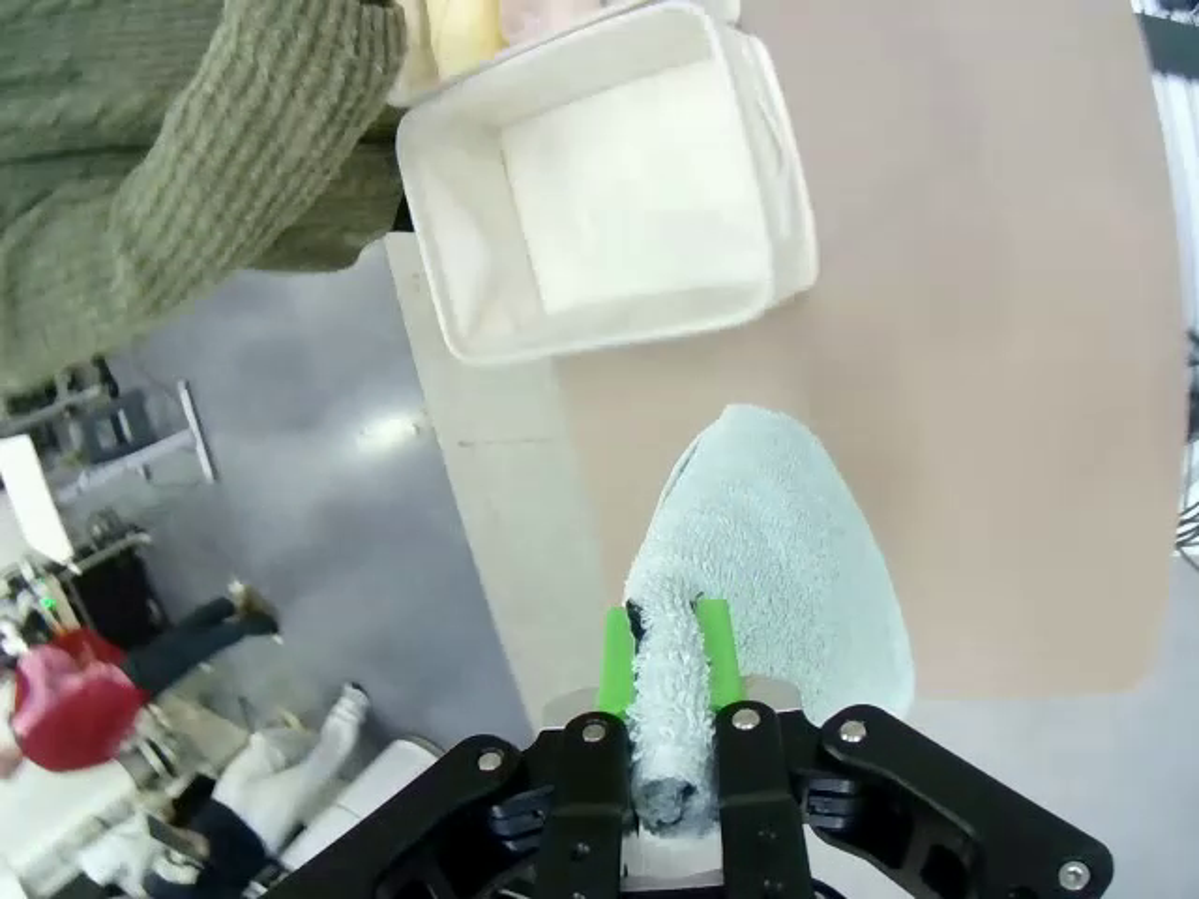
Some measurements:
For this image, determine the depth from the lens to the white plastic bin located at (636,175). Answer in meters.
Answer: Roughly 0.562 m from the viewpoint.
